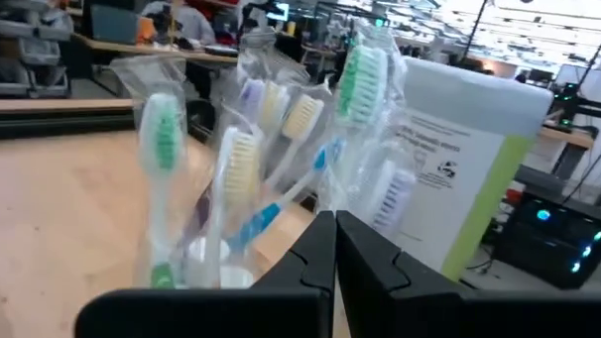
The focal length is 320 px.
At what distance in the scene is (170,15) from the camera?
220.9 cm

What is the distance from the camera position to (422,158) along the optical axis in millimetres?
206

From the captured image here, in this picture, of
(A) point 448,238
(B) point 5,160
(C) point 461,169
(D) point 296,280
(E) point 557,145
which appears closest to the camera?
(D) point 296,280

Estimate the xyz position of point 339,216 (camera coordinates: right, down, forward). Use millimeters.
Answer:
(12, 15, 100)

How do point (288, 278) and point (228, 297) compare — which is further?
point (288, 278)

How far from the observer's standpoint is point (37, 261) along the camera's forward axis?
0.857 ft

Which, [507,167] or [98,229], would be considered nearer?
[507,167]

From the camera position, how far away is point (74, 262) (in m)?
0.269

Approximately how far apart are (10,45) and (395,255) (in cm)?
221.7

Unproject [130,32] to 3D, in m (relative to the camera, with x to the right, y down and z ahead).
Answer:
(-0.990, -0.797, 1.857)

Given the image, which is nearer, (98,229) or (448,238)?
(448,238)

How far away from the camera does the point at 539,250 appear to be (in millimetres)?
1908

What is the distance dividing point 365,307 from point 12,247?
12.84 inches

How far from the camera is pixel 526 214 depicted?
1932 millimetres

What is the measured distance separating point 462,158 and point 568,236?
219.2 centimetres

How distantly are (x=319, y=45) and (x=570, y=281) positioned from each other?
438.5 centimetres

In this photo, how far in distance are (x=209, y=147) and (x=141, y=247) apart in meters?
0.269

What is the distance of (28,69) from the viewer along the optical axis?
166.3cm

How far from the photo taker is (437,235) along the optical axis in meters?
0.220

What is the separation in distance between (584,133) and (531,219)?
71.5 cm

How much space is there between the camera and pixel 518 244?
1.972m

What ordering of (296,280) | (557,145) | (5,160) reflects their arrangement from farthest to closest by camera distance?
(557,145) > (5,160) > (296,280)

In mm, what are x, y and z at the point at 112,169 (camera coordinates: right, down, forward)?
(-246, 0, 419)
